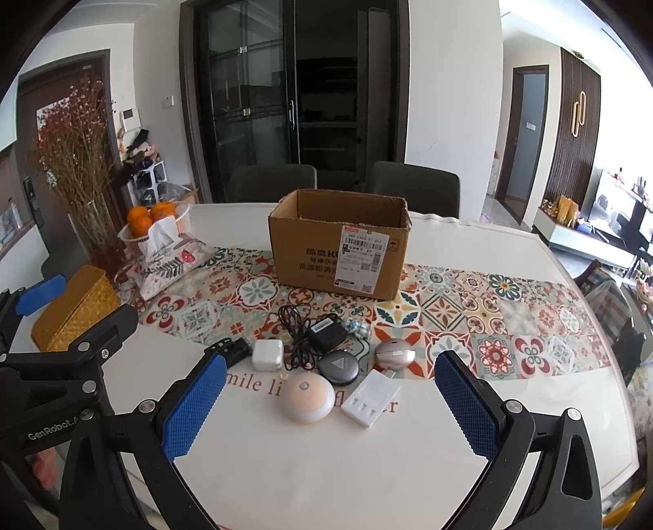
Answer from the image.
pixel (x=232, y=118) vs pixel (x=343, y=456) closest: pixel (x=343, y=456)
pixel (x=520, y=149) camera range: 2479 mm
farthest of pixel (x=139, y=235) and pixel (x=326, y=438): pixel (x=139, y=235)
